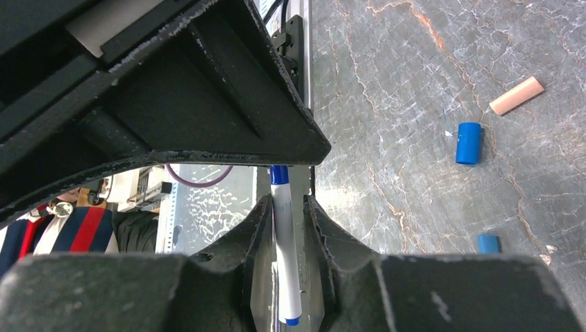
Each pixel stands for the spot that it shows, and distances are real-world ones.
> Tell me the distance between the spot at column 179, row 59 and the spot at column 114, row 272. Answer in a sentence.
It comes to 0.081 m.
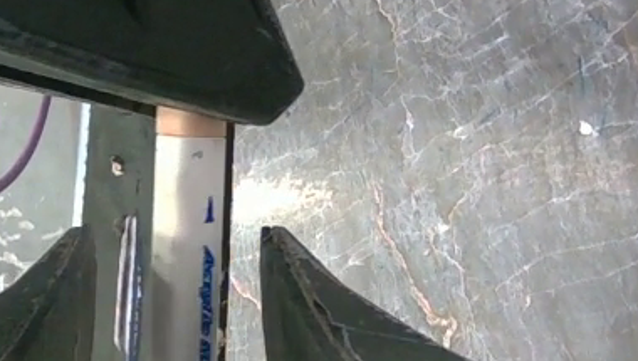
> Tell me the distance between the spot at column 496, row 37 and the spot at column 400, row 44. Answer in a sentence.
It comes to 0.040 m.
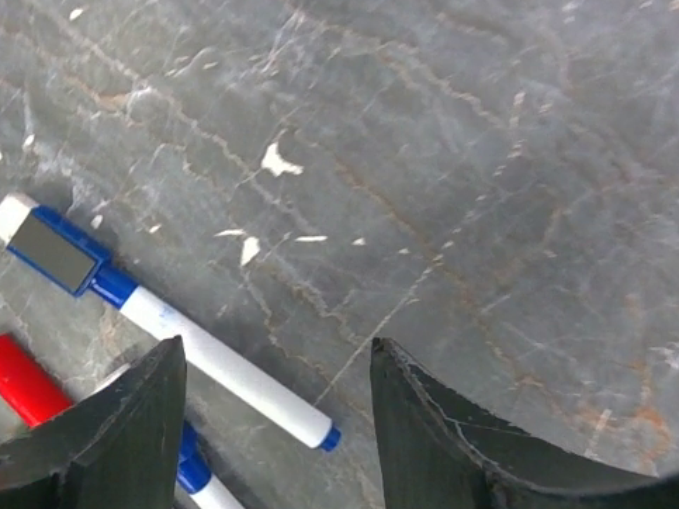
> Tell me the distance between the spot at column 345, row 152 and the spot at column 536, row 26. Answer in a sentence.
It comes to 0.059 m.
